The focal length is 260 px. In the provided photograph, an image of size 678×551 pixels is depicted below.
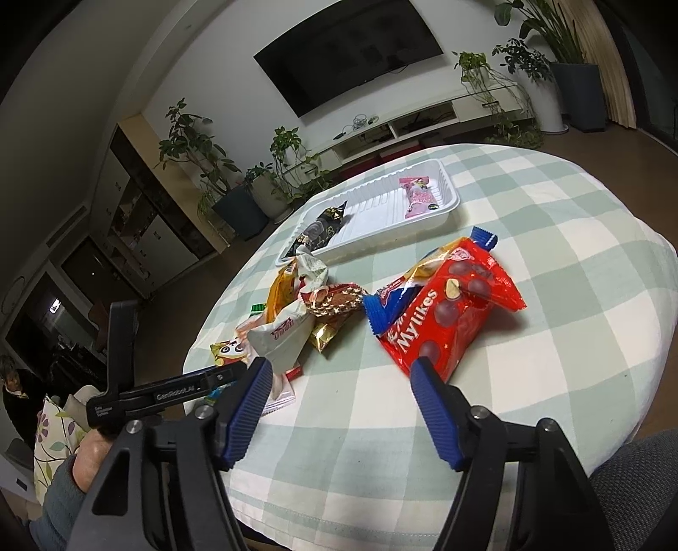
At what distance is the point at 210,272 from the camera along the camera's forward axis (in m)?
2.637

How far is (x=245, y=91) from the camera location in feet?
5.675

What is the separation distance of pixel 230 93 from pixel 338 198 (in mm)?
2357

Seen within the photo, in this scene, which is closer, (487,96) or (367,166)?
(487,96)

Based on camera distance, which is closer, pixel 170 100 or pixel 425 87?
pixel 425 87

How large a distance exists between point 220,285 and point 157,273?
8.298 feet

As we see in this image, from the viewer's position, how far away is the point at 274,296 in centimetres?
29.3

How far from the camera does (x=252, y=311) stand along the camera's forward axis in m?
0.365

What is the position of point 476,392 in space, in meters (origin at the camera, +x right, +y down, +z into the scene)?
(0.093, 0.067, 0.150)

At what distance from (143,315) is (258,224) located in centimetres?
312.6

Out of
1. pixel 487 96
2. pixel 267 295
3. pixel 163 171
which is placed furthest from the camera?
pixel 163 171

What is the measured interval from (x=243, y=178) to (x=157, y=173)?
117.8 cm

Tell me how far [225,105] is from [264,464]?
2.777m

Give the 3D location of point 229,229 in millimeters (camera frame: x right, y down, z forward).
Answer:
(-1347, -790, 2900)

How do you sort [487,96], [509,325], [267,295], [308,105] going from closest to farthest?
[509,325] → [267,295] → [487,96] → [308,105]

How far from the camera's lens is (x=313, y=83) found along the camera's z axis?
161.4 cm

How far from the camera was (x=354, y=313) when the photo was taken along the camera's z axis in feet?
0.883

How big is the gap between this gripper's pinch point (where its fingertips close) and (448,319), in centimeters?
7.8

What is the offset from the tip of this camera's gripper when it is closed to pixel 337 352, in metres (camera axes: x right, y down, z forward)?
(-0.003, 0.020, 0.117)

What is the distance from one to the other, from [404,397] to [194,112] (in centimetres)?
306.0

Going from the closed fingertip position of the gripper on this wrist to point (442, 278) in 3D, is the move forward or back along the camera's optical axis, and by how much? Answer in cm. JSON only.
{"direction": "forward", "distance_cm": 4.5}

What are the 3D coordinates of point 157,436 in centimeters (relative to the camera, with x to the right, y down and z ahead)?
(-5.6, 4.3, 5.6)

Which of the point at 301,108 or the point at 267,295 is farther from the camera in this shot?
the point at 301,108

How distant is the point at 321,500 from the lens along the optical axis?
0.459ft

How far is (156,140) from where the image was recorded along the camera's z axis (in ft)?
7.246

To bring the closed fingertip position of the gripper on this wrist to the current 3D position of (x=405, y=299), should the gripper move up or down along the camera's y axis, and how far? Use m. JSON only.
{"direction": "up", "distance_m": 0.032}

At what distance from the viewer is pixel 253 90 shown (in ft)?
5.641
